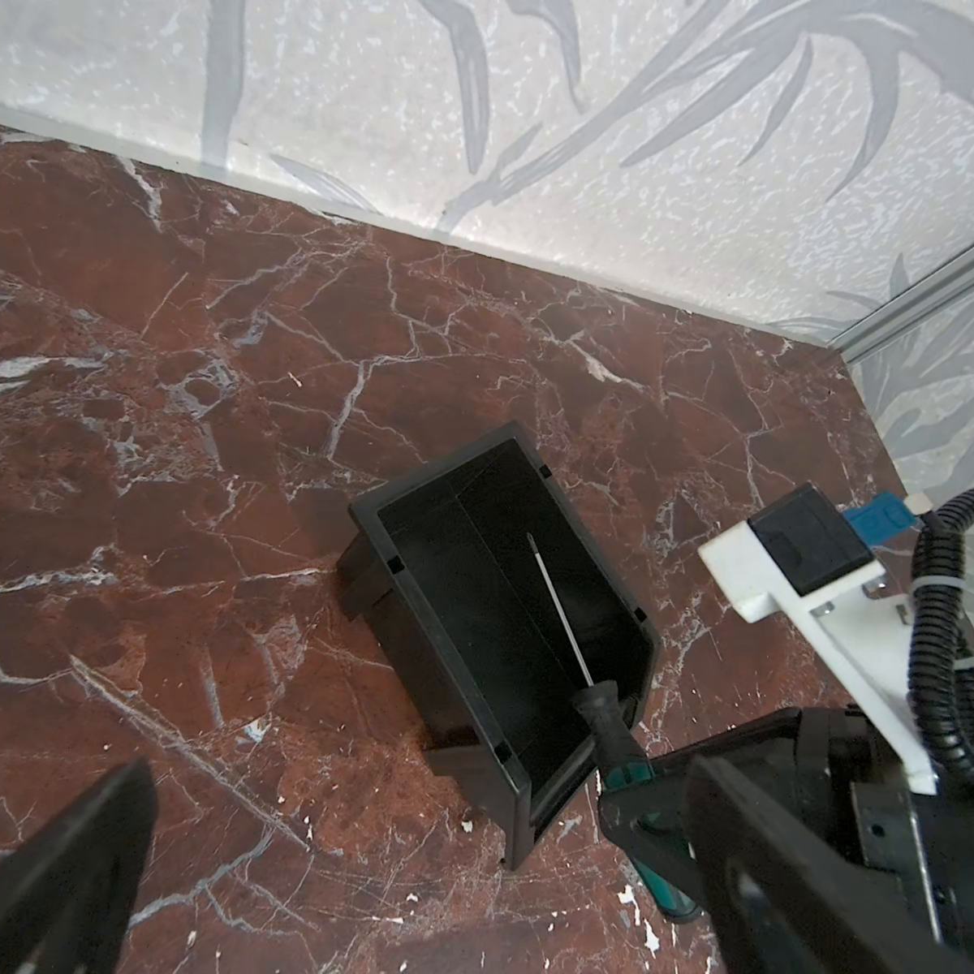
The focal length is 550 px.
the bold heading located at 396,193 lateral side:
not in the image
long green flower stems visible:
no
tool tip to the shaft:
260 mm
